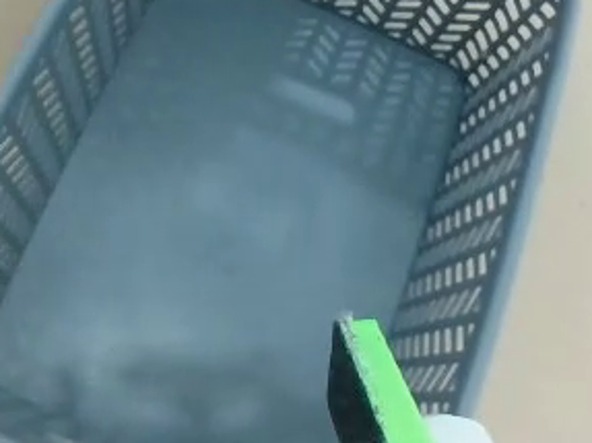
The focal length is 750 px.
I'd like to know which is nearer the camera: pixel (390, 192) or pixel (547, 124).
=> pixel (547, 124)
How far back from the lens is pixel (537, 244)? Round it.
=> 43 cm
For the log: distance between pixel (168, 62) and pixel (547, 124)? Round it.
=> 22 cm
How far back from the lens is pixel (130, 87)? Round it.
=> 41 cm
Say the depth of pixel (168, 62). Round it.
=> 41 cm
